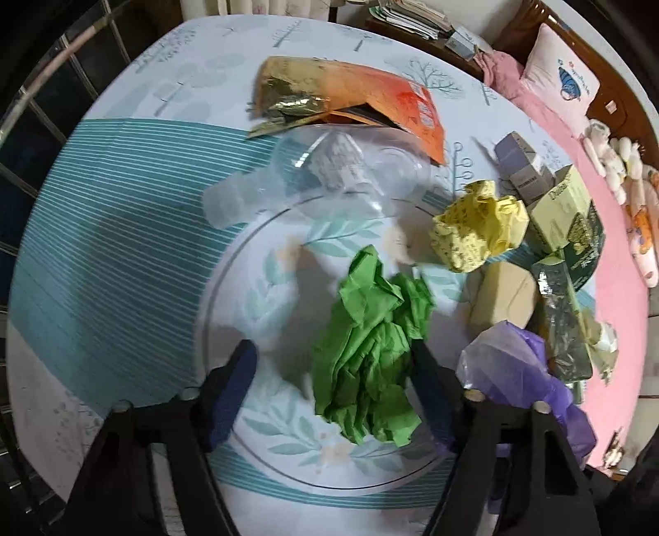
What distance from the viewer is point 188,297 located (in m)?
0.126

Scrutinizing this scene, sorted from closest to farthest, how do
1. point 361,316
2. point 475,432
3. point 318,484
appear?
point 475,432
point 361,316
point 318,484

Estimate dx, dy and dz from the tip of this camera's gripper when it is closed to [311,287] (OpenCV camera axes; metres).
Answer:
(-0.010, -0.030, 0.007)

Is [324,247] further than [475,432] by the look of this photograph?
Yes

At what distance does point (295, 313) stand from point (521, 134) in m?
0.328

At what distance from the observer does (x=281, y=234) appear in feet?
0.459

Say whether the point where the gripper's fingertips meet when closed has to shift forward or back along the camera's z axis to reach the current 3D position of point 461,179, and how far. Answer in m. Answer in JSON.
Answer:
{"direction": "forward", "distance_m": 0.039}

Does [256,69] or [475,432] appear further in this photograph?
[256,69]

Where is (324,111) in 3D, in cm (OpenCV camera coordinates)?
(-0.3, -9.9, 12.9)

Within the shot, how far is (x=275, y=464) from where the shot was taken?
0.379 ft

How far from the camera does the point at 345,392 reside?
0.316ft

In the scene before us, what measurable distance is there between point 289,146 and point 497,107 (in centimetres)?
28.2

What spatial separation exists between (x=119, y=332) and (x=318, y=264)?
0.133 metres

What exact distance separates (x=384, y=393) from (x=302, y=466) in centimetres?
7.6

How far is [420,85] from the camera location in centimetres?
18.2

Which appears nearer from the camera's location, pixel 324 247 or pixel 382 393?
pixel 382 393

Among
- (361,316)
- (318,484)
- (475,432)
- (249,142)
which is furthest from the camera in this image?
(249,142)

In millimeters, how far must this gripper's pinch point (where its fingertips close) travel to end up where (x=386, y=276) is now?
51

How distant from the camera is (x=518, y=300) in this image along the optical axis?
0.134m

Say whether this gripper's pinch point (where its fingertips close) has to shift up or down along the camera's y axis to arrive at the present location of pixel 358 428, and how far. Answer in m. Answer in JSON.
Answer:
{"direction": "down", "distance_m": 0.032}

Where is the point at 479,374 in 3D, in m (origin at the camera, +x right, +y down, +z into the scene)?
(0.067, 0.043, 0.093)

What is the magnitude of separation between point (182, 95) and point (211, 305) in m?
0.184

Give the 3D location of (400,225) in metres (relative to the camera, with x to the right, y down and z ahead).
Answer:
(0.045, -0.032, 0.152)

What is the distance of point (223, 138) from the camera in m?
0.146

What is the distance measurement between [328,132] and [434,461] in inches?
8.48

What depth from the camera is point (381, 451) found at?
0.126m

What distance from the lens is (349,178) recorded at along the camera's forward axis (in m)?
0.125
